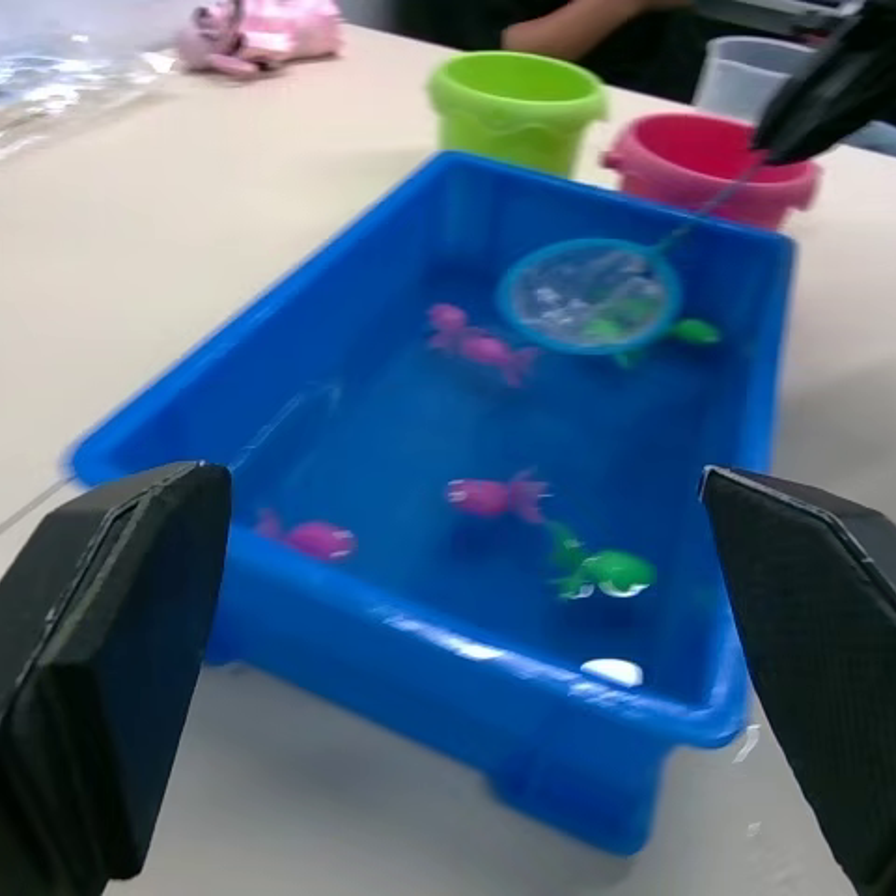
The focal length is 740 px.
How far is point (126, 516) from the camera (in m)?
0.07
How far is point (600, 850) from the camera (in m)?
0.21
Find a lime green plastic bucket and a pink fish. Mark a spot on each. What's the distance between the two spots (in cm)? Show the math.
Lime green plastic bucket: pixel (512, 107), depth: about 46.2 cm
Pink fish: pixel (338, 540), depth: about 25.5 cm
Offset in the image plane: about 26.1 cm
Depth offset = 46.2 - 25.5 = 20.7 cm
Total distance = sqrt(offset in the image plane^2 + depth offset^2) = sqrt(26.1^2 + 20.7^2) = 33.3 cm
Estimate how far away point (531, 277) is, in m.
0.35
